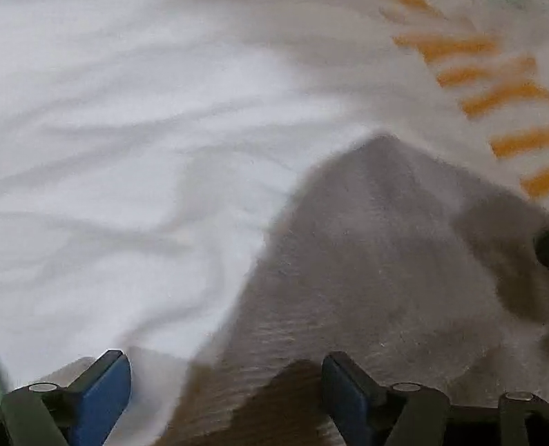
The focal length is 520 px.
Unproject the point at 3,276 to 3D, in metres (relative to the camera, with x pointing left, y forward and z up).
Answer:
(0.096, 0.165, -0.019)

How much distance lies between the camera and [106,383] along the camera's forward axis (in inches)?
4.54

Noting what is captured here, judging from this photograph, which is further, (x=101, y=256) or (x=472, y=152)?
(x=472, y=152)

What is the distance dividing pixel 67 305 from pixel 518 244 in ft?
0.635

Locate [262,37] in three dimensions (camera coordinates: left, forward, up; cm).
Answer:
(0.6, 29.6, 11.2)

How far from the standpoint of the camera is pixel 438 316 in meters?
0.183

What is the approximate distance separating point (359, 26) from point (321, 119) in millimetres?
113

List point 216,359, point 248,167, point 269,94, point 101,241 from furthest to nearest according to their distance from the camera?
point 269,94, point 248,167, point 101,241, point 216,359

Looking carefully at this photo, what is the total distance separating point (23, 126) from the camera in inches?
8.45

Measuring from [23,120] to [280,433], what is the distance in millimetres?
178

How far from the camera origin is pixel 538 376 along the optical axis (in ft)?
0.578

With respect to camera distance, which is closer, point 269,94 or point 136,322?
point 136,322

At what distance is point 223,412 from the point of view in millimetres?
146

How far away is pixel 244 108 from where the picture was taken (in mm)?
251

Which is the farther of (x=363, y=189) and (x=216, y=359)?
(x=363, y=189)

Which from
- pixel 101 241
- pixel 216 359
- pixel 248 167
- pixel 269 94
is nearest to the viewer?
pixel 216 359

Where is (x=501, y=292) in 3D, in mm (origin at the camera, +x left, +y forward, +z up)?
(-96, 200, -28)

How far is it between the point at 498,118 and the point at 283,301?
20.7 centimetres

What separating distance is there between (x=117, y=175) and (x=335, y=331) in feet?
0.358

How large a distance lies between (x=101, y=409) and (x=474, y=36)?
0.372 meters

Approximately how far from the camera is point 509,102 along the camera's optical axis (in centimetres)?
31.0

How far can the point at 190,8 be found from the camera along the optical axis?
0.978ft

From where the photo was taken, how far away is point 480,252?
210mm
